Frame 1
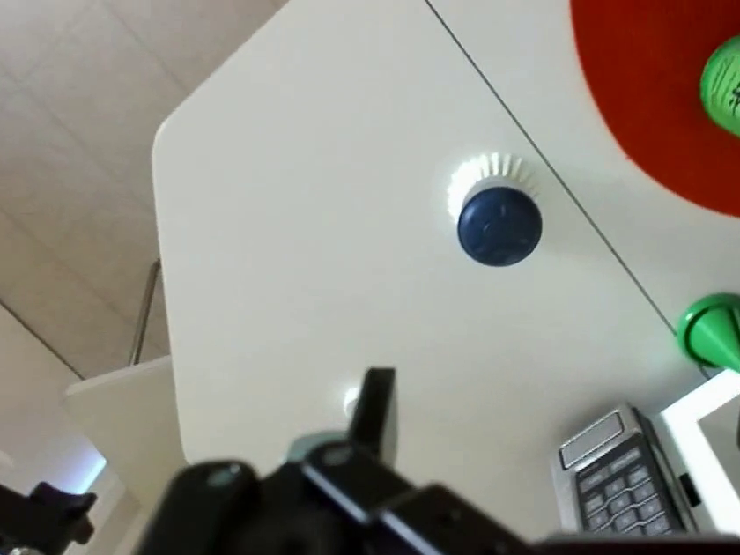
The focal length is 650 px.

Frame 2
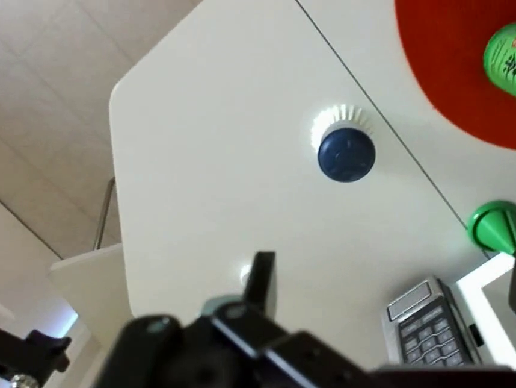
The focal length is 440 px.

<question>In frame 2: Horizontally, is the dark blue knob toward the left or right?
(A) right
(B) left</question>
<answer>A</answer>
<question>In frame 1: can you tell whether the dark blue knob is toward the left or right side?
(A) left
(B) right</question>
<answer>B</answer>
